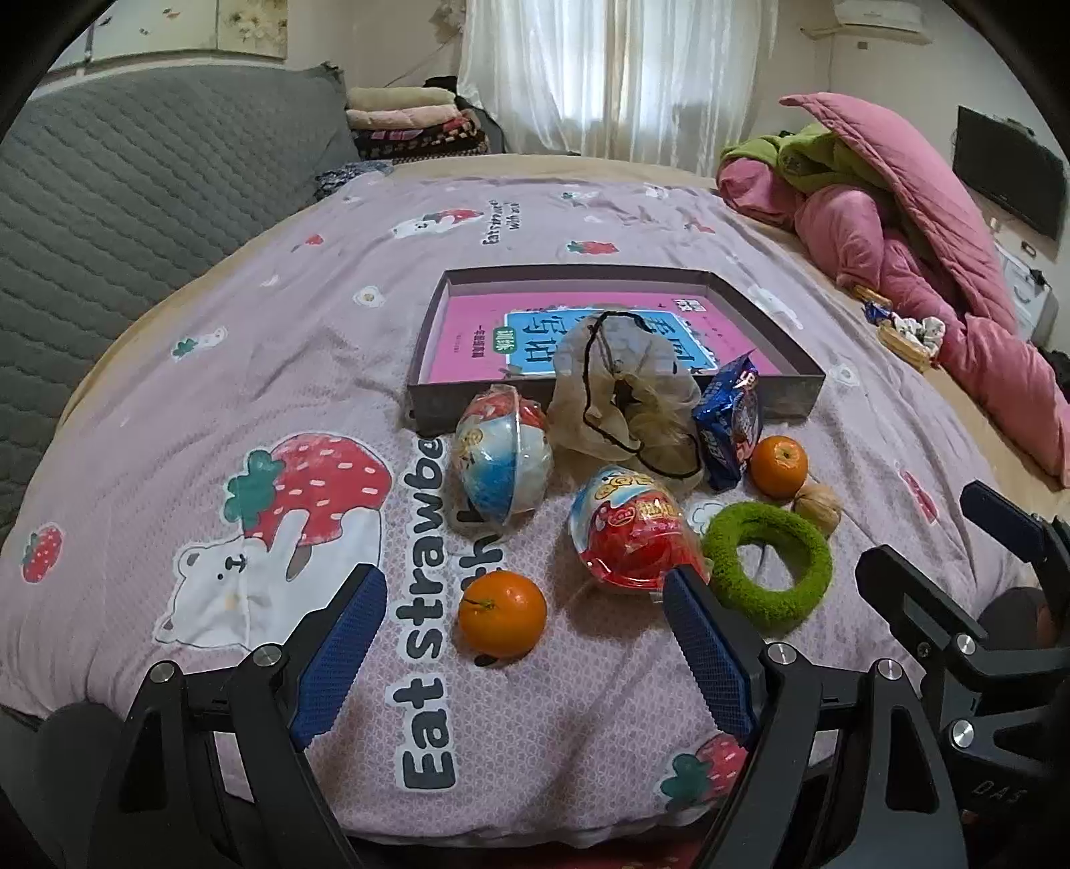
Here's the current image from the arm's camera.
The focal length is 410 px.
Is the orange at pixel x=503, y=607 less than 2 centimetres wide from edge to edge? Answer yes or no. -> No
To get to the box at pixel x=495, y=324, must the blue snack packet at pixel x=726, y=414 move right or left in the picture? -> Left
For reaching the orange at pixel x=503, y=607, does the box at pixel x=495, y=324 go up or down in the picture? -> Down
